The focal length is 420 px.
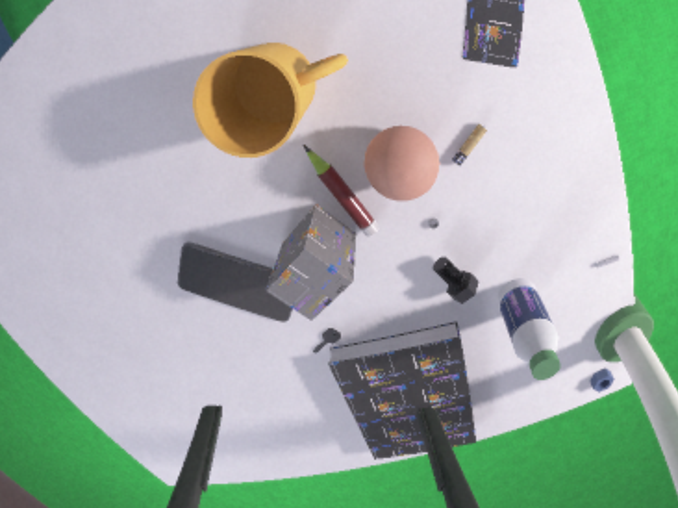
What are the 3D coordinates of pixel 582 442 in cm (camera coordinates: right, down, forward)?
(117.9, 90.1, 164.6)

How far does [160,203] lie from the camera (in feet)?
1.422

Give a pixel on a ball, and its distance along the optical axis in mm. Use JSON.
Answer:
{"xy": [401, 164], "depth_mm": 328}

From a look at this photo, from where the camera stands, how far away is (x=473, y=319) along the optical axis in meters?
0.490

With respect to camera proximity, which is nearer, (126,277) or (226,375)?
(126,277)

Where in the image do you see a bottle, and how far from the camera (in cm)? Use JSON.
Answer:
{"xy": [530, 327], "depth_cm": 38.9}

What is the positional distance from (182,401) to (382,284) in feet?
1.299

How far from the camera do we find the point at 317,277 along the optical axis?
1.189 ft

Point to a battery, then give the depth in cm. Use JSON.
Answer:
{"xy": [469, 145], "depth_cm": 37.0}

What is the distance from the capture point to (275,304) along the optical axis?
486 mm

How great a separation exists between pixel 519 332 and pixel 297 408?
0.354m

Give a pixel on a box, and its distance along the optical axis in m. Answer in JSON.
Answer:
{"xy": [313, 264], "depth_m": 0.356}

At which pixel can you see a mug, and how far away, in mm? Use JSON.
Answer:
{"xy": [258, 97], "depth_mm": 364}

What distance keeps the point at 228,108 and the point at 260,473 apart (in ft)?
2.227

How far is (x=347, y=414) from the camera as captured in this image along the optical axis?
60.0cm

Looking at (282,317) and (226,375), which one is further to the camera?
(226,375)

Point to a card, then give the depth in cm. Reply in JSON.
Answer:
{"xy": [493, 17], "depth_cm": 31.4}

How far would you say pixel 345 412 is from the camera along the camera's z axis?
0.598 metres

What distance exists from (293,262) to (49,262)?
1.296 ft

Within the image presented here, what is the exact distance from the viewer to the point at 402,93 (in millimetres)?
359

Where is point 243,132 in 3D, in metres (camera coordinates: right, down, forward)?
(-0.079, -0.101, 0.332)

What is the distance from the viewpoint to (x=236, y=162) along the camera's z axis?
15.90 inches
